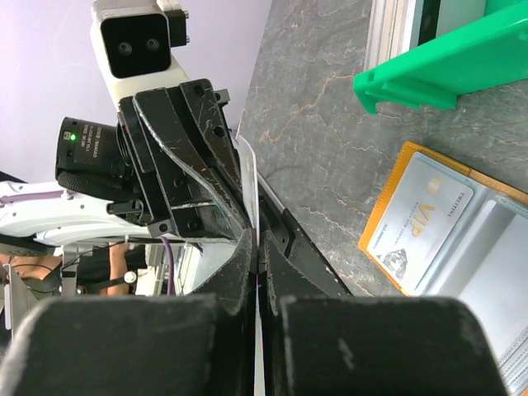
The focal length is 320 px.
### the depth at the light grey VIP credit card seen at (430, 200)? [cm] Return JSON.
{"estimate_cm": 22.9}

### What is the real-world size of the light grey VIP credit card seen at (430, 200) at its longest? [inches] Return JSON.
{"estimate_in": 3.4}

